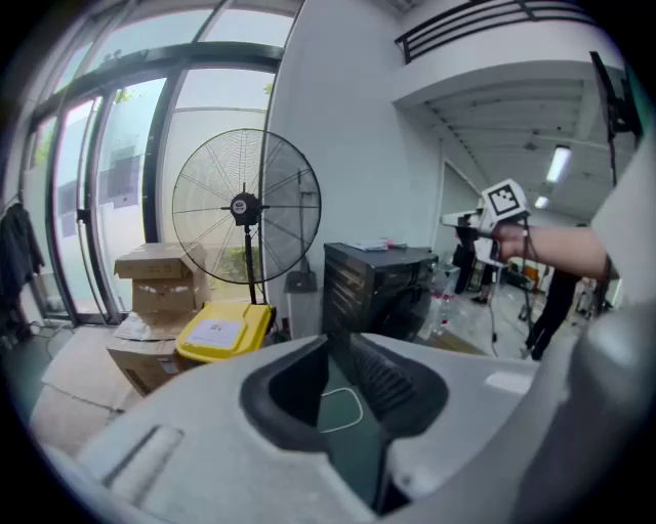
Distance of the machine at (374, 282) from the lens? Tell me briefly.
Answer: 0.59 meters from the camera.
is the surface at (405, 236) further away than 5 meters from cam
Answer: no
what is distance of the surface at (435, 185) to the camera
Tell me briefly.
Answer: I'd say 2.01 meters.
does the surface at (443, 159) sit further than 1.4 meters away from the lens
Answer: yes
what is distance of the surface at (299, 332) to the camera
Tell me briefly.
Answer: I'd say 1.08 meters.
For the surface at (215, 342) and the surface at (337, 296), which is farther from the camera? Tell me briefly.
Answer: I'd go with the surface at (337, 296).
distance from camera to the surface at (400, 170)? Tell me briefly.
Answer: I'd say 1.55 meters.
